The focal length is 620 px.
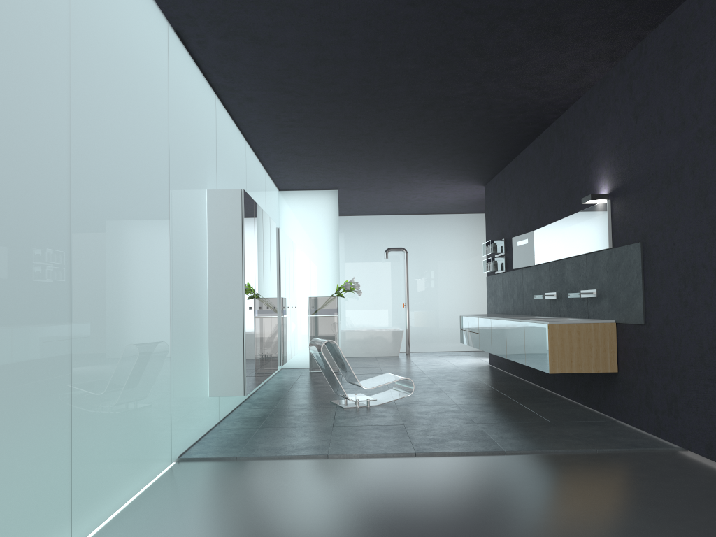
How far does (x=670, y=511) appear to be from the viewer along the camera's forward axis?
3839mm

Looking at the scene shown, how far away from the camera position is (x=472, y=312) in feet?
55.5

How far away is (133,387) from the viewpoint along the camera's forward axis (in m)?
4.35

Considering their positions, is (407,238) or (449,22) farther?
(407,238)

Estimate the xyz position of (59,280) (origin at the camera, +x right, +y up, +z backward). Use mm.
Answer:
(-1585, 11, -3288)

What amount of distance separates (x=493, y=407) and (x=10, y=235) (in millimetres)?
6093

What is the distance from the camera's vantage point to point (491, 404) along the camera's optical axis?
793cm

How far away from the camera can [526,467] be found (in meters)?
4.93

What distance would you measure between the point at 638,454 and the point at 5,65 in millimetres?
5304

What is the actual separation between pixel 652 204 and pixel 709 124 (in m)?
1.09

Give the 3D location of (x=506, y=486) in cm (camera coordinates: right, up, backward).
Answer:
(106, -146, -443)

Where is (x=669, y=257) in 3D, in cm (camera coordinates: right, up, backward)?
(278, 22, -553)

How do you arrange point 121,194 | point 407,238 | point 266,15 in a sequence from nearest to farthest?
point 121,194 < point 266,15 < point 407,238

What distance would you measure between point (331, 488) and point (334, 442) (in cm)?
140

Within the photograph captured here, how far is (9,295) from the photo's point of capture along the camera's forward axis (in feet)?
9.23

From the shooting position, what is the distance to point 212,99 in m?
7.05

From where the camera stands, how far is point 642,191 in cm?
602

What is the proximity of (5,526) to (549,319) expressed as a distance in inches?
257

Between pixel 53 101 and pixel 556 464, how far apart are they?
4375 millimetres

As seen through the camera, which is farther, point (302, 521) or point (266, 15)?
point (266, 15)

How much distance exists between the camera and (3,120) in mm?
2789

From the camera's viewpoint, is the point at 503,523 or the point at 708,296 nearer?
the point at 503,523

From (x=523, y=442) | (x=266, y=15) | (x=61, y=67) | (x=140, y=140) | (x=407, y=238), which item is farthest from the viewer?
(x=407, y=238)
